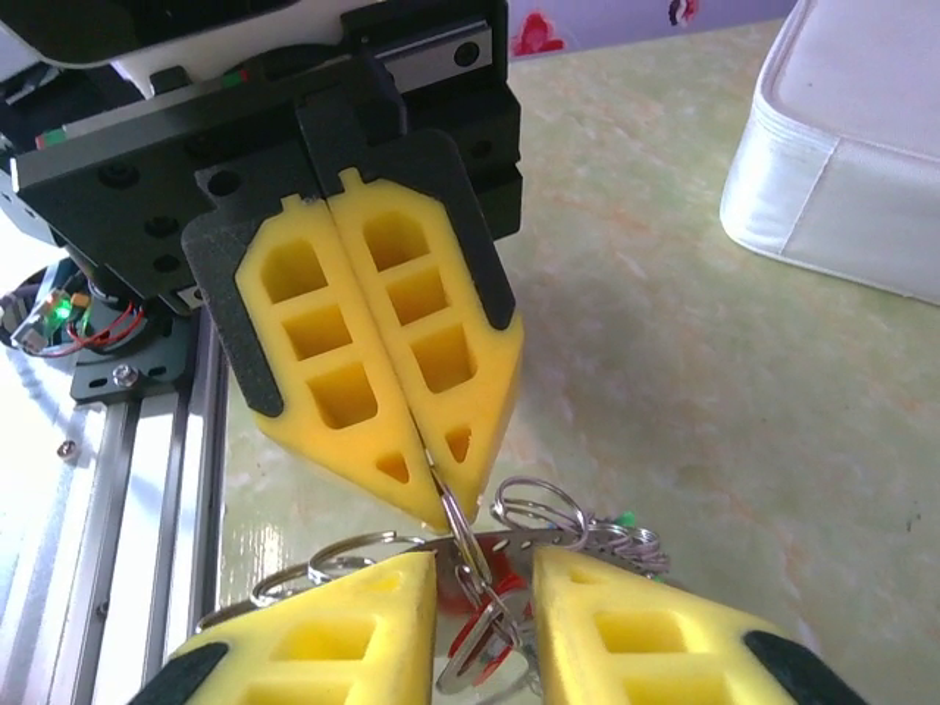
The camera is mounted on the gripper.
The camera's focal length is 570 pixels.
Q: If I crop a thin strip at a time from the left side, which of the red tag seen at (492, 646) or the aluminium rail seen at (132, 485) stays in the picture longer?
A: The red tag
Q: Suppose a hand passes sideways just in front of the lens, blocking the aluminium rail seen at (132, 485) later than the red tag seen at (492, 646). From which side, right or left, did it enter?
A: Right
Q: Which vertical edge of the frame is not the closest one to the white rounded square box seen at (859, 162), right or left?
A: Left
Q: Assuming they are the same real size, which would fill less of this camera's frame, the red tag seen at (492, 646) or the aluminium rail seen at (132, 485)?
A: The aluminium rail
